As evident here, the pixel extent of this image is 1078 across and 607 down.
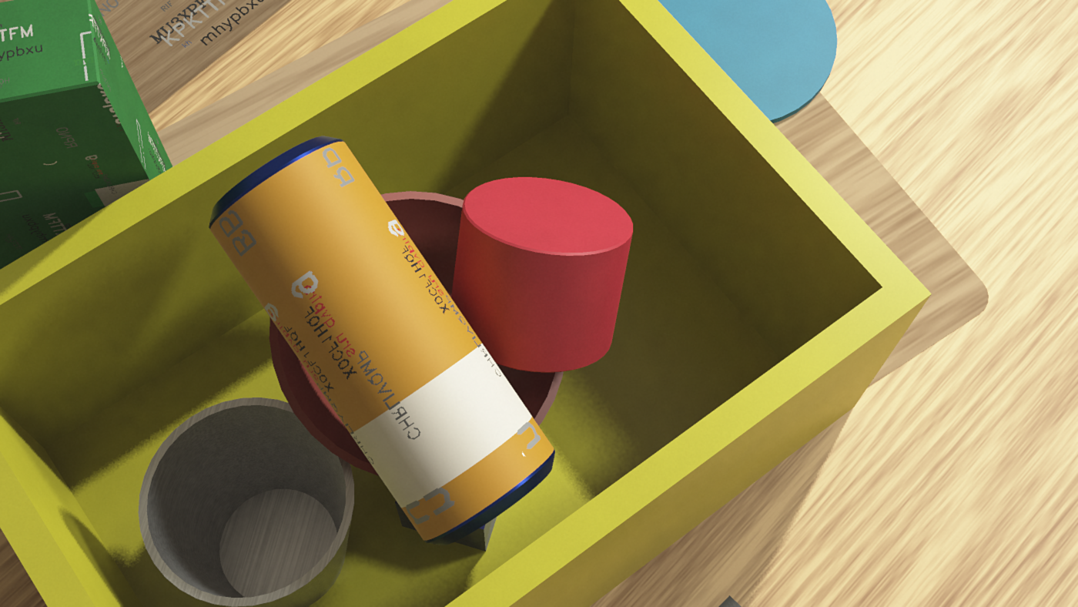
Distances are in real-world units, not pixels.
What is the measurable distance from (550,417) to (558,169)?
12.1cm

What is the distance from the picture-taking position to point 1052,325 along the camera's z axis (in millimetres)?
604

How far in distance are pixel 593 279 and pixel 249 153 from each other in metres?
0.138

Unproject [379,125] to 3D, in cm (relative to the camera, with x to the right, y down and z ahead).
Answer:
(-6.3, -7.0, 53.8)

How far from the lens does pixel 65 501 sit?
0.527m

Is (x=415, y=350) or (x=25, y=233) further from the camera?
(x=25, y=233)

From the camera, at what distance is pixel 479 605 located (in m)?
0.431

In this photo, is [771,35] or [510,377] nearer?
[510,377]

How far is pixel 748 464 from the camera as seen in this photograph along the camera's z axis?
520mm

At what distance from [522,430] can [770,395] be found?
0.283 ft

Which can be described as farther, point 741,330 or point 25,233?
point 741,330

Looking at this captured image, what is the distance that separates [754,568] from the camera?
55.9 centimetres

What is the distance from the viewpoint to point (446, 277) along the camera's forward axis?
0.533 metres

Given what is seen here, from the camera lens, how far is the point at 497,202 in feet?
1.546

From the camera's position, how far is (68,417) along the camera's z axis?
56.3cm

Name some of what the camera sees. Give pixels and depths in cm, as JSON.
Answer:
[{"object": "cylinder", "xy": [541, 271], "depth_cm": 44.7}, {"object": "can", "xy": [382, 339], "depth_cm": 42.9}]

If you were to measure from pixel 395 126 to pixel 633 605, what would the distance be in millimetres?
216

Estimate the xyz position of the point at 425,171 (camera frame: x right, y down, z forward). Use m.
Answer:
(-0.049, -0.058, 0.593)
